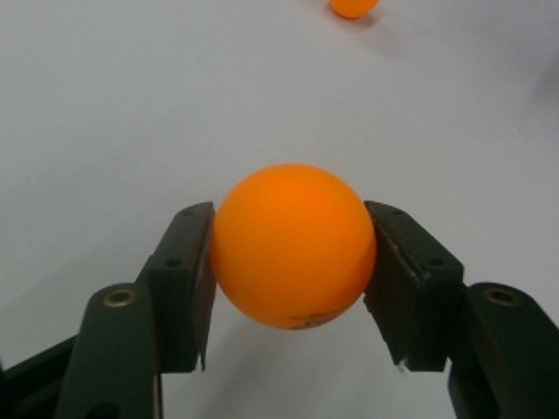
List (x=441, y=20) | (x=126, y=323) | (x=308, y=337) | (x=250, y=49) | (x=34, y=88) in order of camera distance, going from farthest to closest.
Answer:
1. (x=441, y=20)
2. (x=250, y=49)
3. (x=34, y=88)
4. (x=308, y=337)
5. (x=126, y=323)

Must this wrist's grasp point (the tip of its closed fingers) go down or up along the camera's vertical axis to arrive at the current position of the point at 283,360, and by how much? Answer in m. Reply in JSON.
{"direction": "down", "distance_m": 0.050}

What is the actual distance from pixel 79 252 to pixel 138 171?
1.86 inches

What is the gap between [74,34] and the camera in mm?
220

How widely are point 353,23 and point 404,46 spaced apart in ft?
0.137

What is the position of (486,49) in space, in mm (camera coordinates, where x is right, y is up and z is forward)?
(163, 126, 310)

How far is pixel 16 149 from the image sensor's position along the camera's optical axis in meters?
0.168

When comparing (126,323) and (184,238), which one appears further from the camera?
(184,238)

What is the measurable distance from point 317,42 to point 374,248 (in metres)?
0.221

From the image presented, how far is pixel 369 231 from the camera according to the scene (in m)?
0.083

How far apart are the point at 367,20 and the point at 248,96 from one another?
0.140 metres

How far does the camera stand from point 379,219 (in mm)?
90

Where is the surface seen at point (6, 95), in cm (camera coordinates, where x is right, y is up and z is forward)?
(-14.1, 5.9, 18.4)

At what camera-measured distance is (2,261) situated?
0.140m

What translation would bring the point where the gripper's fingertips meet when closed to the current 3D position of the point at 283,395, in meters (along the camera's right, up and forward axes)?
(0.000, -0.060, 0.024)

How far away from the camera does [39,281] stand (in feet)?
0.457

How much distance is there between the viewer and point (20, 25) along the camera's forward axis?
21.4 centimetres

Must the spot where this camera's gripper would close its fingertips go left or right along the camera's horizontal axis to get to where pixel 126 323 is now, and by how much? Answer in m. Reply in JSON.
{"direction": "left", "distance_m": 0.026}

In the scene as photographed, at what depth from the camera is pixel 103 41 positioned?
22.2cm

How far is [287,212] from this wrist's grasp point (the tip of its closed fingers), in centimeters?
4.5

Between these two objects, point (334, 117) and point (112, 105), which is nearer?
point (112, 105)

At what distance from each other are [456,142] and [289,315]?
0.205m

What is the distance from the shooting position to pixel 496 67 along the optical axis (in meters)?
0.299

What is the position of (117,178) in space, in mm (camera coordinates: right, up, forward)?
(-76, 14, 172)

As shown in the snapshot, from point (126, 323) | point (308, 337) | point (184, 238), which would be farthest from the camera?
point (308, 337)

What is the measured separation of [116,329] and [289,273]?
1.22 inches

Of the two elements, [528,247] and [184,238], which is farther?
[528,247]
